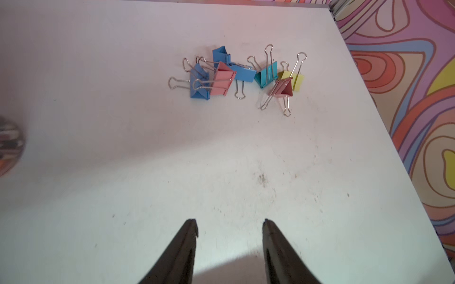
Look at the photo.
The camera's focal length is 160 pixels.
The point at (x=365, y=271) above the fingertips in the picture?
no
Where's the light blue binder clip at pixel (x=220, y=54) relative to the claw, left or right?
left
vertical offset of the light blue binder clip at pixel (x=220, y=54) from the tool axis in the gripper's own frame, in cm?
up 8.7 centimetres
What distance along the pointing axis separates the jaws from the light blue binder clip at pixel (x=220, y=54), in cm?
23.5 centimetres
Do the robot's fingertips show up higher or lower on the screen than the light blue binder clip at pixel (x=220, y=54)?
lower
